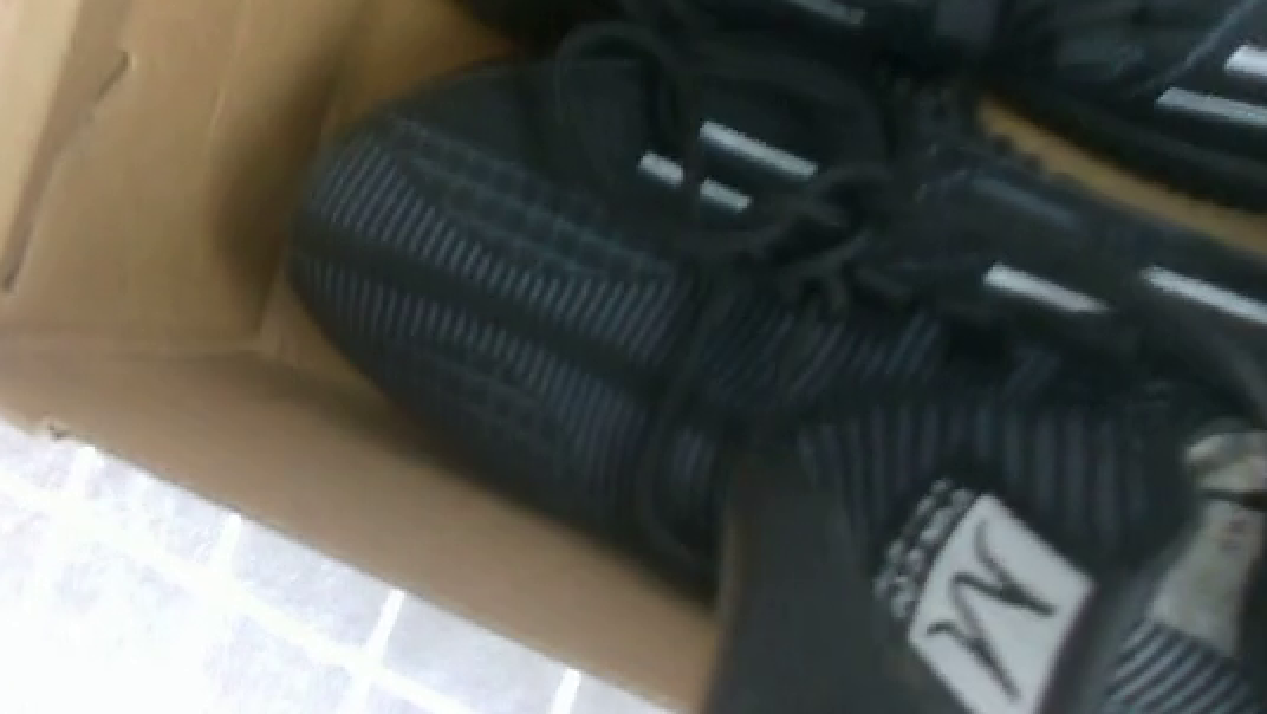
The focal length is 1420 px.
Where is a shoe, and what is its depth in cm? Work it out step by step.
Position in the image: (601, 261)
Endpoints: (655, 563), (901, 81)
Size in pixels = √((901 − 655)² + (563 − 81)²) = 541 px
Real size ≈ 10.0 cm
Depth = focal length × real size ÷ size in pixels = 1420 × 10.0 ÷ 541 = 26.2 cm
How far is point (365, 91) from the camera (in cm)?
35.6
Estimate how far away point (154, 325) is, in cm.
31.5
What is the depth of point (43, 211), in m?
0.264
